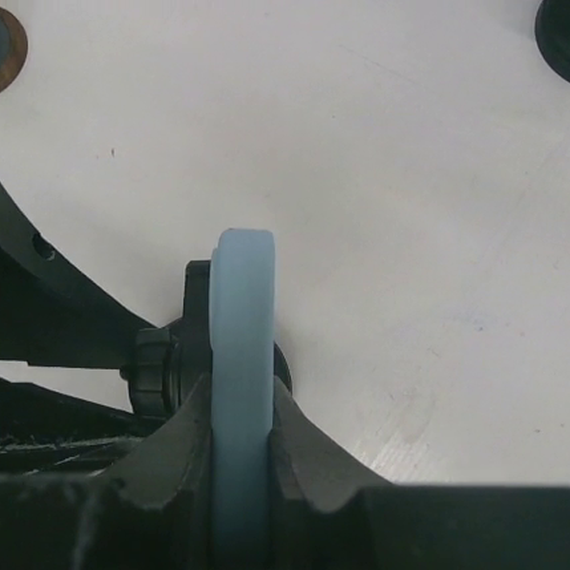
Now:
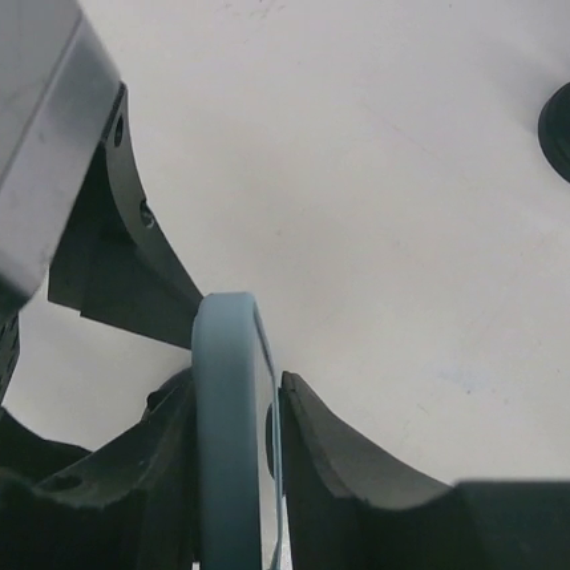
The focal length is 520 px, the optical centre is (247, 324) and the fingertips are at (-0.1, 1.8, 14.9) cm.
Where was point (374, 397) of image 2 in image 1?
[382, 348]
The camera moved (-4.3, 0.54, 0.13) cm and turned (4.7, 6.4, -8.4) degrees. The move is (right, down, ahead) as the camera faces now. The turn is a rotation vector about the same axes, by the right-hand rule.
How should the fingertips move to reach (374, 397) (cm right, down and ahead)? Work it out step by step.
Same point in image 1: (382, 348)
Lens distortion: small
Corrected for the turn = (382, 348) rotated by (-4.7, -6.4, 8.4) degrees = (315, 405)
Shift in x = 315 - 374 = -59 px
Pixels from centre = 315 - 247 = 68 px
Depth = (focal length × move right - pixels from centre × move ahead) / shift = (520 × (-4.3) - 68 × 0.13) / (-59) = (-2236 - 8.84) / (-59) = -2244.84 / (-59) = 38.0 cm
Right of the camera = (x - centre x) × depth / focal length = (374 - 247) × 38.0 / 520 = 9.3 cm
Down from the camera = (y - centre y) × depth / focal length = (397 - 324) × 38.0 / 520 = 5.3 cm
From the fingertips = (right, down, depth) - fingertips = (9.3, 5.3, 38.0) - (-0.1, 1.8, 14.9) = (9.4, 3.5, 23.1) cm
Between the fingers? no
